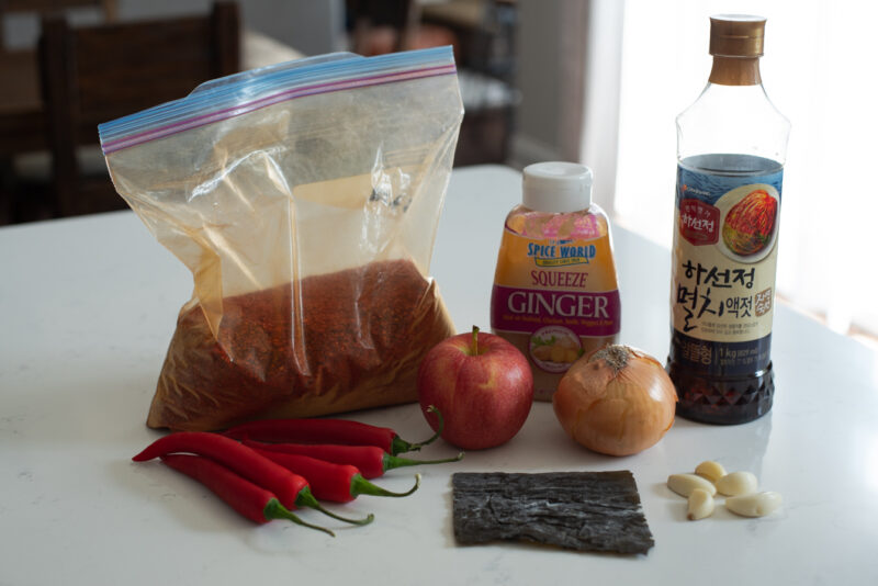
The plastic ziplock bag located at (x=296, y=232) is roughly 25.6 cm across.
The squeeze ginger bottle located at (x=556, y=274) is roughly 8.3 cm across.
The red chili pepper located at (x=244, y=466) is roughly 1.8 cm across.
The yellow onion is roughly 8.0 cm across.
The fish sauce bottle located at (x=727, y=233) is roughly 6.7 cm across.
